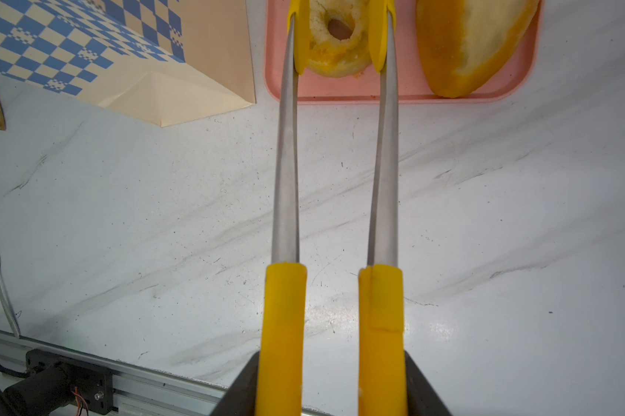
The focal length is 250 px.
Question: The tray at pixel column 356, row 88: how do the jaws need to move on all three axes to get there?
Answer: 2.6 centimeters to the right, 8.9 centimeters up, 24.2 centimeters forward

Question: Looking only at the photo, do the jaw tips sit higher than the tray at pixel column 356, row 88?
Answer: no

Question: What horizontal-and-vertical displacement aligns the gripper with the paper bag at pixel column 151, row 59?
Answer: 15.5 centimeters to the left, 10.9 centimeters up

